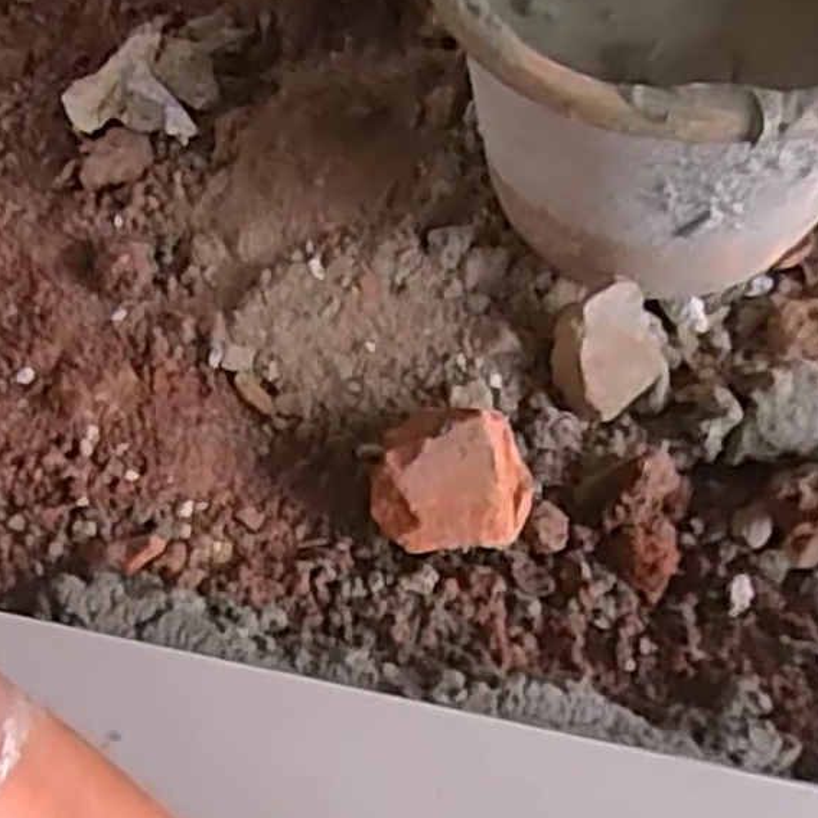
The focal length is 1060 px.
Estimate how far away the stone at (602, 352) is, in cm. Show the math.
Opposite edges: (554, 387), (658, 320)
Physical span ≈ 6.8 cm
Span in the image = √((658 − 554)² + (387 − 320)²) = 124 px
Depth = focal length × physical span / span in the image = 1060 × 6.8 / 124 = 58.1 cm
